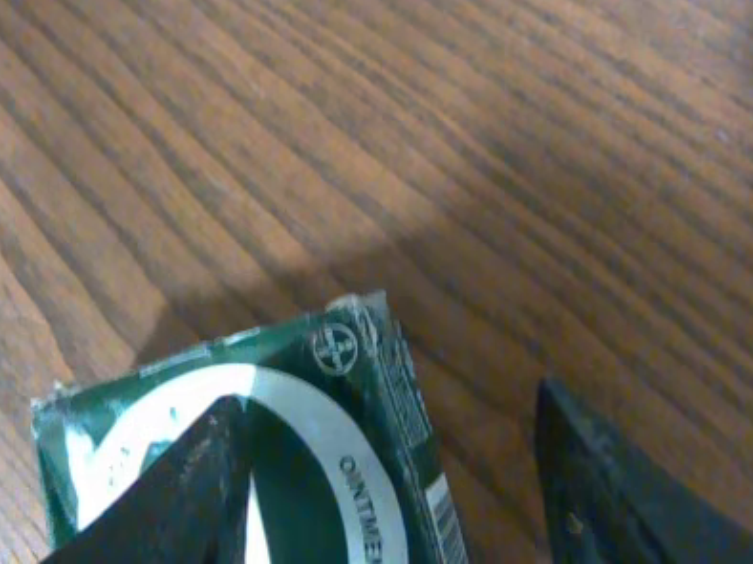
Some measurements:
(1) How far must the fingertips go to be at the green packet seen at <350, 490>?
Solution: ~0.7 cm
